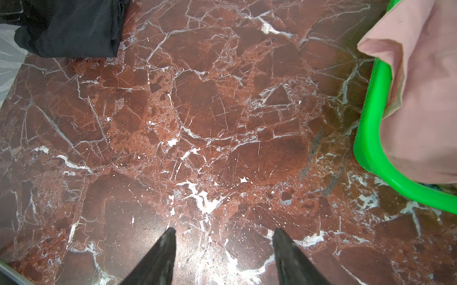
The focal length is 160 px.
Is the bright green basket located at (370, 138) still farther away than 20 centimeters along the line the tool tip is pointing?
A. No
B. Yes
A.
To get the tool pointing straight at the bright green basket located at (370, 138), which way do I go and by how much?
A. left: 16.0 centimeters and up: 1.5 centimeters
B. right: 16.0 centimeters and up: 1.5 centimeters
B.
